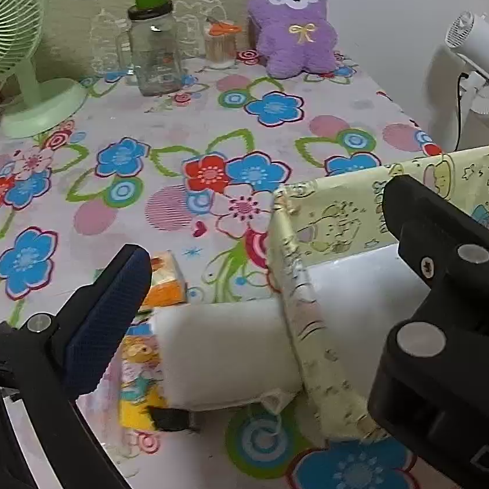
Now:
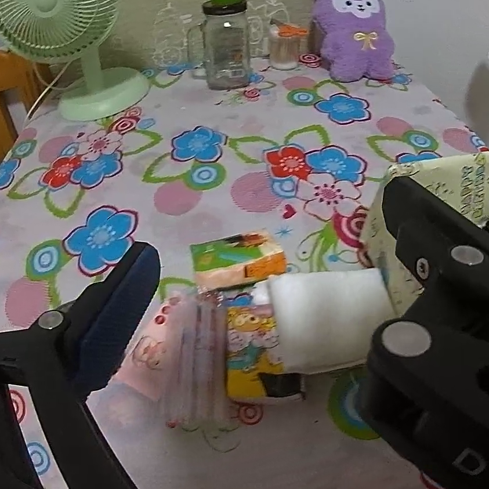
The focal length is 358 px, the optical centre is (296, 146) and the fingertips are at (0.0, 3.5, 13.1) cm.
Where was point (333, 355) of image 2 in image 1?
[221, 393]
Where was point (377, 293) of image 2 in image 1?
[274, 325]
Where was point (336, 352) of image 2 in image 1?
[224, 390]
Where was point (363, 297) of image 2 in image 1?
[256, 330]
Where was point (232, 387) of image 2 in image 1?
[124, 418]
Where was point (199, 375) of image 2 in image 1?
[95, 402]
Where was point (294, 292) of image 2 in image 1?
[179, 325]
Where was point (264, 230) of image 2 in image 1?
[167, 253]
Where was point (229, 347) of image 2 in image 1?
[122, 377]
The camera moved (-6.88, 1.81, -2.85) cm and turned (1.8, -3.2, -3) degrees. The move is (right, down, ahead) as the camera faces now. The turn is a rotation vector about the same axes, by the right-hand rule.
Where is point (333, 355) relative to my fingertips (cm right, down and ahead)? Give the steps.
Same point in image 1: (221, 393)
Lens distortion: too large to triangulate
Estimated depth ≈ 20.2 cm
Right of the camera ≈ 2.4 cm
Down from the camera ≈ 13.5 cm
From the fingertips = (right, down, depth) - fingertips = (2.4, 13.5, 20.2) - (0.0, 3.5, 13.1) = (2.4, 10.0, 7.1) cm
Would the fingertips close on that exact spot? no
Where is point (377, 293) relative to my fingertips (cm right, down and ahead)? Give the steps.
Same point in image 1: (274, 325)
Lens distortion: too large to triangulate
Estimated depth ≈ 24.0 cm
Right of the camera ≈ 5.9 cm
Down from the camera ≈ 10.7 cm
From the fingertips = (right, down, depth) - fingertips = (5.9, 10.7, 24.0) - (0.0, 3.5, 13.1) = (5.9, 7.2, 10.9) cm
Would the fingertips close on that exact spot? no
